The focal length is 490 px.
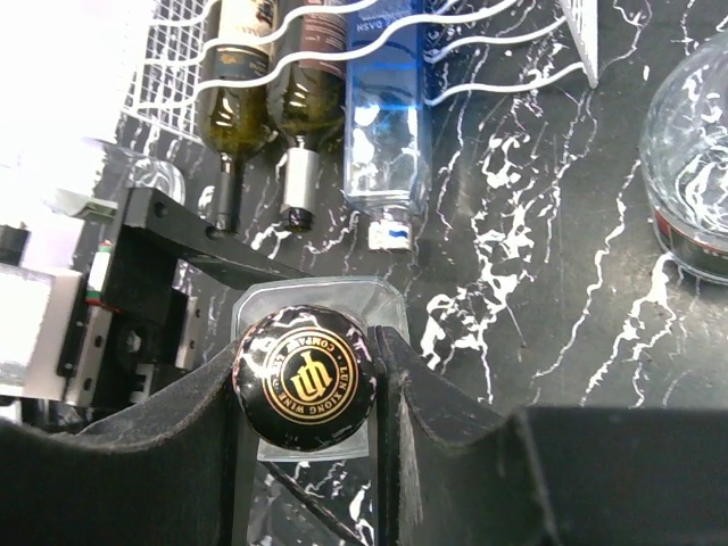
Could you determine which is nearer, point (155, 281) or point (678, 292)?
point (155, 281)

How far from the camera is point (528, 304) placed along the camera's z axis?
14.27 inches

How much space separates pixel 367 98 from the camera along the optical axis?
37.5cm

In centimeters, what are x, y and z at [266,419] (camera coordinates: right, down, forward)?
(-2.1, 3.1, 10.3)

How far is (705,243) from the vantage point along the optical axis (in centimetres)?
21.6

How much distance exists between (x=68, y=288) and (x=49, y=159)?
1.180ft

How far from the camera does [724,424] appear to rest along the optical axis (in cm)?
3.4

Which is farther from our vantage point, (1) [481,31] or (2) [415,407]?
(1) [481,31]

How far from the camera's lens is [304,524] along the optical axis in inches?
17.32

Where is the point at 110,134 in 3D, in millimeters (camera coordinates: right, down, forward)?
(-377, -206, 717)

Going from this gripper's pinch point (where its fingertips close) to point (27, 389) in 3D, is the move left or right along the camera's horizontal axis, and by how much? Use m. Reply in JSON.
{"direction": "left", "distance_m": 0.122}

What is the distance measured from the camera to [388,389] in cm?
10.1

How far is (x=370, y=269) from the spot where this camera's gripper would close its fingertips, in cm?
29.1

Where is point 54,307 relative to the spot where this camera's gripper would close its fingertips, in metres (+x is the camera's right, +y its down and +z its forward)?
(-0.109, -0.005, 0.039)

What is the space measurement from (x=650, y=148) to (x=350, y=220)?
0.278 m

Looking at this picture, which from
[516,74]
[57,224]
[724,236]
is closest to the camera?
[724,236]

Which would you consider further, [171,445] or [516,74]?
[516,74]

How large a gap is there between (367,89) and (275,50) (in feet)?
0.379

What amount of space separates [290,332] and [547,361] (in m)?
0.288

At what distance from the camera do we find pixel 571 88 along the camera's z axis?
367mm

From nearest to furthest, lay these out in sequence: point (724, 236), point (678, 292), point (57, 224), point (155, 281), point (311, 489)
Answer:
point (724, 236) → point (155, 281) → point (678, 292) → point (311, 489) → point (57, 224)

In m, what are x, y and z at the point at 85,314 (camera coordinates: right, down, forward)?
(-0.128, 0.019, 0.221)

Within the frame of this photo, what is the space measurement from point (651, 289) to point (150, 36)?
697 millimetres

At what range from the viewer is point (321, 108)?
0.422 m

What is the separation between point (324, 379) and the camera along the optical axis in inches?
4.07

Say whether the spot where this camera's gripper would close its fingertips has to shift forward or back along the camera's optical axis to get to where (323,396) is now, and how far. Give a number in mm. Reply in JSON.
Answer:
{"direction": "back", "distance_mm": 46}

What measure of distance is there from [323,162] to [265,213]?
85mm
